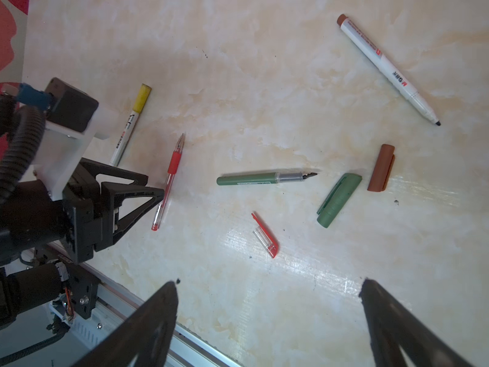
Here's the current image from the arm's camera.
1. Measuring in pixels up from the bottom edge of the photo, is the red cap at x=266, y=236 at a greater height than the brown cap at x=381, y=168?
No.
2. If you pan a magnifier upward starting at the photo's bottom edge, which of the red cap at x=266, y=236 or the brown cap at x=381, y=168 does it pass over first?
The red cap.
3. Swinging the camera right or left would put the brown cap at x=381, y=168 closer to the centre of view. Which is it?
Right.
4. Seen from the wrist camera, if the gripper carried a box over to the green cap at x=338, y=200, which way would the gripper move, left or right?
Right.
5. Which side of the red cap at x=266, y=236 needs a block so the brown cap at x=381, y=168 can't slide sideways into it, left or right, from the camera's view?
Right.
